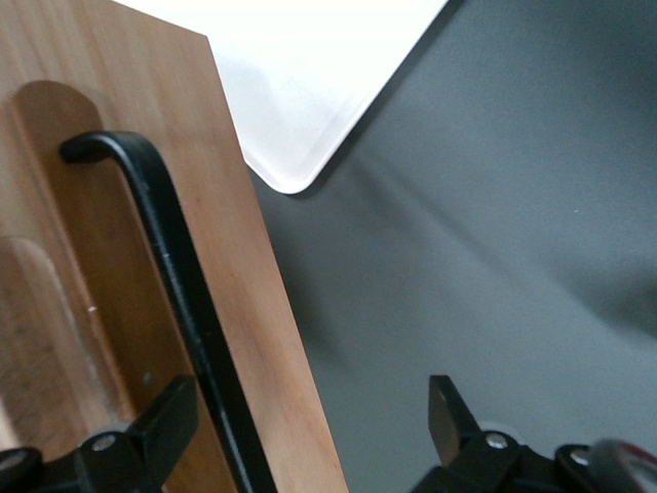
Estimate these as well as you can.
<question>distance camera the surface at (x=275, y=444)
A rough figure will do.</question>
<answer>Around 0.20 m.</answer>
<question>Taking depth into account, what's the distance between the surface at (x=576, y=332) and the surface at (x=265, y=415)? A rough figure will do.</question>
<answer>0.27 m</answer>
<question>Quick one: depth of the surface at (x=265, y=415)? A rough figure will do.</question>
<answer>I'd estimate 0.19 m.</answer>
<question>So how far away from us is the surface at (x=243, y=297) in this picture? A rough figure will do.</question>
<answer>I'd say 0.20 m.</answer>
